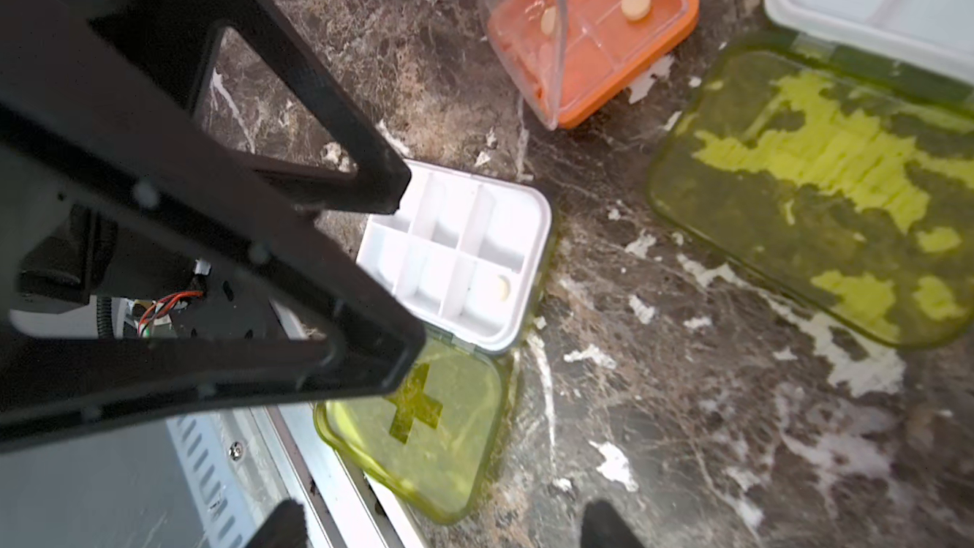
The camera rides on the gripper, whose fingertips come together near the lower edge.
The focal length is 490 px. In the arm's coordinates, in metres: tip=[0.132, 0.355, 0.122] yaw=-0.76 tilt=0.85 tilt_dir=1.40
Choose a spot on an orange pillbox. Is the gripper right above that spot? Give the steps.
Orange pillbox: at (591, 18)
Going straight down, the gripper lands at: (600, 443)
Gap right in the picture ≈ 0.010 m
Gap up in the picture ≈ 0.161 m
Picture right, in the arm's axes = (cos(yaw), sin(yaw)) = (cos(-0.76), sin(-0.76)) = (0.725, -0.689)
Picture up, in the arm's axes = (-sin(yaw), cos(yaw)) = (0.689, 0.725)
Move = gap right × picture right + gap up × picture up = 0.010 × (0.725, -0.689) + 0.161 × (0.689, 0.725) = (0.118, 0.110) m
Goal = tip + move = (0.132, 0.355) + (0.118, 0.110) = (0.250, 0.465) m
Distance to move = √(0.118² + 0.110²) = 0.161 m
Lined up (within 0.02 m)? 0.161 ≥ 0.02, so no
